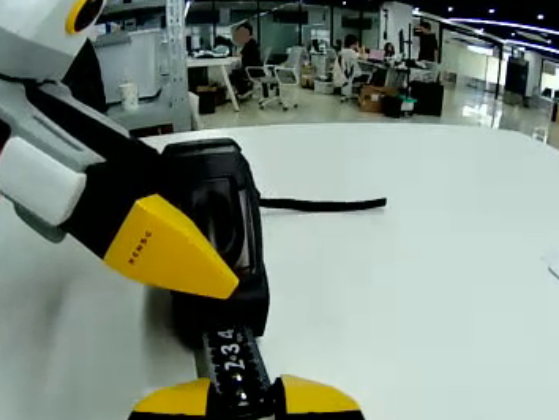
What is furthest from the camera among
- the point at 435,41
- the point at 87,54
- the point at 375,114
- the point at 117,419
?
the point at 435,41

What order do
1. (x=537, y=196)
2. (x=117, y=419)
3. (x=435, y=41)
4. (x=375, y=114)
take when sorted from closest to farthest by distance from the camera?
1. (x=117, y=419)
2. (x=537, y=196)
3. (x=375, y=114)
4. (x=435, y=41)

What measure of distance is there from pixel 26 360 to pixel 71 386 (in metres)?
0.036

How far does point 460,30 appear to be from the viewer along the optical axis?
5.122 meters

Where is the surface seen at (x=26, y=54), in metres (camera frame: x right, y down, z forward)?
(-0.095, -0.062, 0.091)

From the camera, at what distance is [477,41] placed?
507.4 cm

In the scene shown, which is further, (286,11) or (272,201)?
(286,11)

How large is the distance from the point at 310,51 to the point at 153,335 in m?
6.150

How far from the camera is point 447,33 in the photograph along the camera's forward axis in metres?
5.215

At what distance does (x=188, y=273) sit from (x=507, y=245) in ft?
0.856

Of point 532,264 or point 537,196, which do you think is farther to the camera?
point 537,196

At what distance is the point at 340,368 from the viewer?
0.144 m

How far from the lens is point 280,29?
18.099 feet

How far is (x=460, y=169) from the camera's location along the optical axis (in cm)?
39.9

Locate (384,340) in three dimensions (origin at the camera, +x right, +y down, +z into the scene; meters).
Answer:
(0.056, 0.067, 0.159)

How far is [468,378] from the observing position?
0.436 feet

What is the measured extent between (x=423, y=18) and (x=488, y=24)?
141.4cm

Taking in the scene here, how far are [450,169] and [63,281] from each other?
1.423ft

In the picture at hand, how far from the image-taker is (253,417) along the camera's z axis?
0.110 meters

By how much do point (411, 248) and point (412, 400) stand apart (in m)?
0.128

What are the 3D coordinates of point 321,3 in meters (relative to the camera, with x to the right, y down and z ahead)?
(0.874, -3.933, 5.496)

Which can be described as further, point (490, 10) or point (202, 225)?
point (490, 10)

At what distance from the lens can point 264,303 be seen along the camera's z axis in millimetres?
142
